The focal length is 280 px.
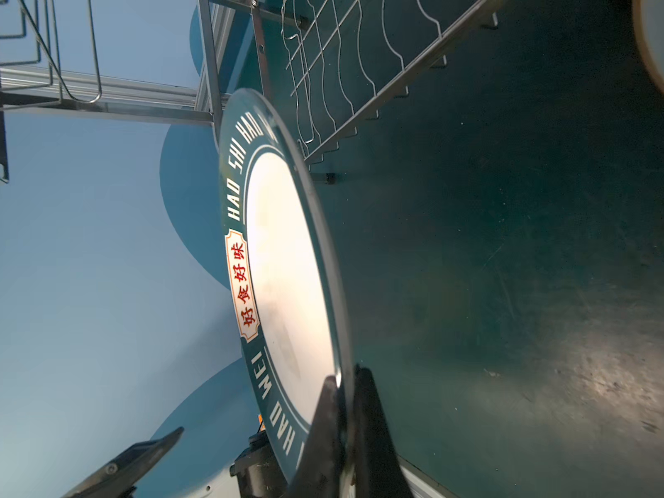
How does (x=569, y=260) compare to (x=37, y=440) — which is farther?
(x=37, y=440)

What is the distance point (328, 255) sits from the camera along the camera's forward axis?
0.082m

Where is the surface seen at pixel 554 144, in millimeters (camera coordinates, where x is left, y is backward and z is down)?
(-144, -174, -63)

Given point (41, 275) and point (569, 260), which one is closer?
point (569, 260)

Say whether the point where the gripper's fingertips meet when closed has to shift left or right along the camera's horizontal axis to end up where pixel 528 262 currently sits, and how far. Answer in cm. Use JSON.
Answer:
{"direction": "right", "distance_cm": 14.0}

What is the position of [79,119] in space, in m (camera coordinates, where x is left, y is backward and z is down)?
(0.591, -0.648, -0.284)

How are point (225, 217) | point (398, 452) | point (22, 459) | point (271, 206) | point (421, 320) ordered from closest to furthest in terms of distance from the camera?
point (271, 206)
point (225, 217)
point (421, 320)
point (398, 452)
point (22, 459)

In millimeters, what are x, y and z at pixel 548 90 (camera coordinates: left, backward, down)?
(-140, -171, -96)

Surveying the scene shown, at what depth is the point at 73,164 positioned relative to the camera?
0.635 metres

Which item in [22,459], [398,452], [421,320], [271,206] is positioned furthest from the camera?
[22,459]

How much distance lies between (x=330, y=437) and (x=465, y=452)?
10.85 inches

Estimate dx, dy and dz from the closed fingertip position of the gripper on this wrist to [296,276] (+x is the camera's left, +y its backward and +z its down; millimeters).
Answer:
(20, -55, -31)

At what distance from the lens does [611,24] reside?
142mm

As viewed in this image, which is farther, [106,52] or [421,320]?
[106,52]

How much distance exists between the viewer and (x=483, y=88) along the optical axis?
0.204 metres

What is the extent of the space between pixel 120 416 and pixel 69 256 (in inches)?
13.47

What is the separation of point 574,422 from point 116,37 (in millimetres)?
885

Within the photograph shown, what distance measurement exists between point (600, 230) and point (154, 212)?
2.680 ft

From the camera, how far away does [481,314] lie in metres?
0.236

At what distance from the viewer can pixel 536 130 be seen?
180 millimetres

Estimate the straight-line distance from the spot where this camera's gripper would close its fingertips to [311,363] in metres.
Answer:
0.049

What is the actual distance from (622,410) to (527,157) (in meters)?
0.156

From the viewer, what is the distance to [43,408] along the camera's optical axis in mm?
583

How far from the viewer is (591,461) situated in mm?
189

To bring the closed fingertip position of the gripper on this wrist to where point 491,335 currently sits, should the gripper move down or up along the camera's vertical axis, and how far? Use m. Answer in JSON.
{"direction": "down", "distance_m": 0.022}

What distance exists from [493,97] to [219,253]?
0.720 meters

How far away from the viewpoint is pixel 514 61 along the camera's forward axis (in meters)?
0.184
